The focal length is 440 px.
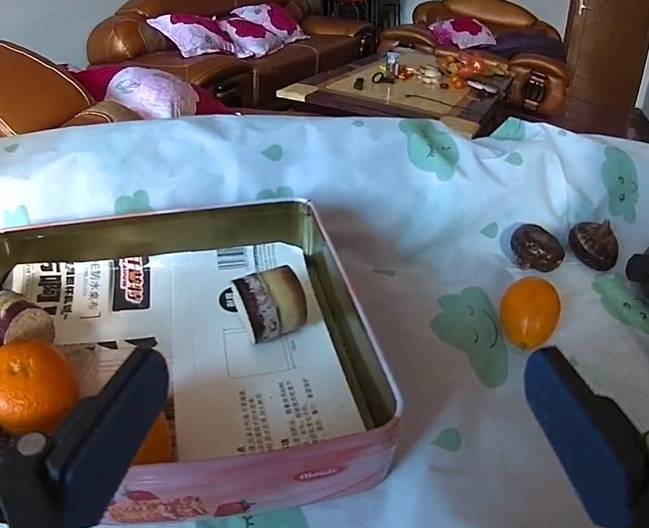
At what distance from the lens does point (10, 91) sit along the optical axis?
82.4 centimetres

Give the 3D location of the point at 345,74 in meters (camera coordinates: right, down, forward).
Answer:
(0.090, -0.862, 1.838)

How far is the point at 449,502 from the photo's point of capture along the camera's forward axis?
0.150 m

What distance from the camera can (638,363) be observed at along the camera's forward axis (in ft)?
0.657

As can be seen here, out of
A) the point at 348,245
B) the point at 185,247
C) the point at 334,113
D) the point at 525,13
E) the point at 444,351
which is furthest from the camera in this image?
the point at 525,13

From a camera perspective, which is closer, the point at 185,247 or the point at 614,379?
the point at 614,379

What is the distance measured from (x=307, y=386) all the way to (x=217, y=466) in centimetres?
8.1

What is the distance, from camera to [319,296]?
24.1 centimetres

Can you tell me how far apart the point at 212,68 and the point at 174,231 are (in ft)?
6.354

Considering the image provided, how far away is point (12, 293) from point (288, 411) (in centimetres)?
15.3

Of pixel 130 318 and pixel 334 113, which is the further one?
pixel 334 113

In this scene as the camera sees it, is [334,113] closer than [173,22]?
Yes

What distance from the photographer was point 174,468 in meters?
0.116

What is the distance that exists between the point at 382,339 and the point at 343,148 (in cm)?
13.0

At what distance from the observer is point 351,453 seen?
13.1 cm

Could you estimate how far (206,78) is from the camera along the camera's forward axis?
71.79 inches

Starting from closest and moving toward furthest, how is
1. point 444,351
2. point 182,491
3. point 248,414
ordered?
point 182,491 → point 248,414 → point 444,351

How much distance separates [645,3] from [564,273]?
4.506 meters

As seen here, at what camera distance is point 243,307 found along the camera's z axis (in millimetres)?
196

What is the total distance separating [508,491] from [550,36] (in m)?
4.000

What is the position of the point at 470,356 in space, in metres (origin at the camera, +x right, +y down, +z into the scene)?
(0.074, 0.048, 0.211)

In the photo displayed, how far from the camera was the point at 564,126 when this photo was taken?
293.0 centimetres

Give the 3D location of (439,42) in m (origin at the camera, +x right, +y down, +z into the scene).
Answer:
(0.914, -1.772, 3.052)
